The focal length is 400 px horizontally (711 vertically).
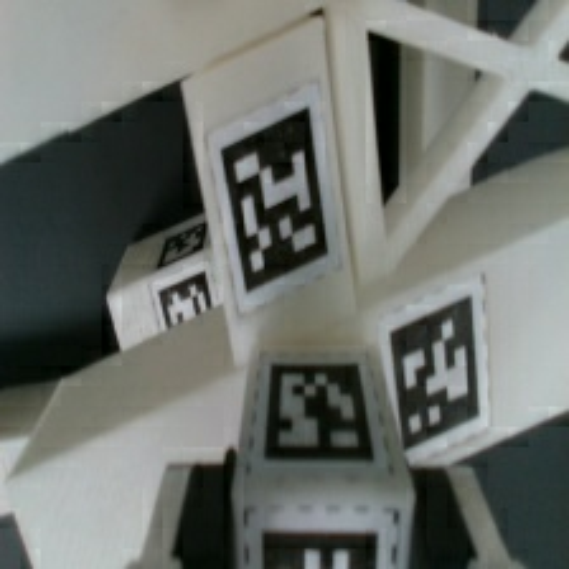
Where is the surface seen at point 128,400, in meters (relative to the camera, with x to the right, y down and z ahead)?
(-0.044, 0.019, 0.112)

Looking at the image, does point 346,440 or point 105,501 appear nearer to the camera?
point 346,440

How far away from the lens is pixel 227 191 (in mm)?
94

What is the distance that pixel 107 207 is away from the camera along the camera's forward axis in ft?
0.630

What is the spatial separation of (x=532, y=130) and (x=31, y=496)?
0.717 ft

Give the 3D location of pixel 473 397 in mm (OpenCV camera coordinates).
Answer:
(50, 18, 108)

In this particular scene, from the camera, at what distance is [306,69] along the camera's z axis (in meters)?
0.090

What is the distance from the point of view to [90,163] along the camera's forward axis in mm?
187

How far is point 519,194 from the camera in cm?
11.5

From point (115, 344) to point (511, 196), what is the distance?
0.592ft

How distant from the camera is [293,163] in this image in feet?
0.308

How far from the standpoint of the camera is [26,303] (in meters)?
0.198

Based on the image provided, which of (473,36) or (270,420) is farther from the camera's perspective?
(473,36)

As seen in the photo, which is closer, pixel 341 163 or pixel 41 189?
pixel 341 163

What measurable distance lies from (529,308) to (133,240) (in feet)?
0.551

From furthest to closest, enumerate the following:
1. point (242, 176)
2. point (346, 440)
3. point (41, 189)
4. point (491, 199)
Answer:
point (41, 189)
point (491, 199)
point (242, 176)
point (346, 440)

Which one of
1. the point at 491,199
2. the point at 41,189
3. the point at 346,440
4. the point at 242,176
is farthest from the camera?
the point at 41,189

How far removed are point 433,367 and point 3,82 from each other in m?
0.108

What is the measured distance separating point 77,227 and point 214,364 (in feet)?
0.395

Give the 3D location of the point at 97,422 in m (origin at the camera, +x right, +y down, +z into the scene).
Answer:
(-0.052, 0.022, 0.109)

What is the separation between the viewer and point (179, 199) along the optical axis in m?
0.196

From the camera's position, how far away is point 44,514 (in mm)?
106

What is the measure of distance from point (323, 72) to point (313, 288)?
2.9cm
